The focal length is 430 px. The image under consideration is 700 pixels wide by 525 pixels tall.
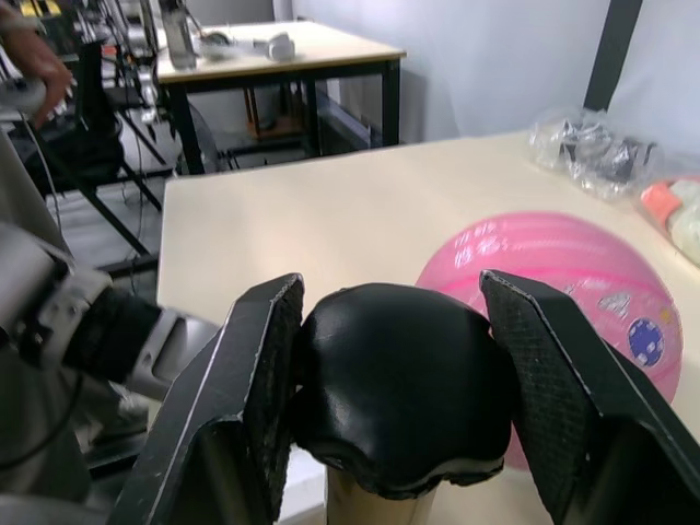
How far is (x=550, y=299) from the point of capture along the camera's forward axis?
7.3 cm

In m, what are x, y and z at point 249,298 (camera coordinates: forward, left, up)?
(0.079, 0.018, -0.007)

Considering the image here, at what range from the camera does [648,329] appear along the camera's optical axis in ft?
0.769

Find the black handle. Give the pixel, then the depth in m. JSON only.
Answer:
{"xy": [399, 383], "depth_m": 0.072}

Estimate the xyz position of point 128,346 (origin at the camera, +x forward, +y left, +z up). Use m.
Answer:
(0.273, 0.142, -0.054)

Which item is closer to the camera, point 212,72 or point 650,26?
point 650,26

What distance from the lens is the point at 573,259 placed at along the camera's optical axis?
24.9cm

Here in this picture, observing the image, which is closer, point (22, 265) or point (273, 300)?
point (273, 300)

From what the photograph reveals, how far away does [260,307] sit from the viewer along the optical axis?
0.074 meters

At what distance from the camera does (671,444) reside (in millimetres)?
54

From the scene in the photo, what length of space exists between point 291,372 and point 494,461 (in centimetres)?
3.8

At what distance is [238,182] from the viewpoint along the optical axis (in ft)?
2.417

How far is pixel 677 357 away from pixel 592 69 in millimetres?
892

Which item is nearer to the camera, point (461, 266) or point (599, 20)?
point (461, 266)

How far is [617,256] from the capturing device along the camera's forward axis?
0.821 feet

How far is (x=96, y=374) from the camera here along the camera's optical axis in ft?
0.888

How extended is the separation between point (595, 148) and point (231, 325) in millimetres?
739

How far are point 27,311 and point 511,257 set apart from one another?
0.945ft
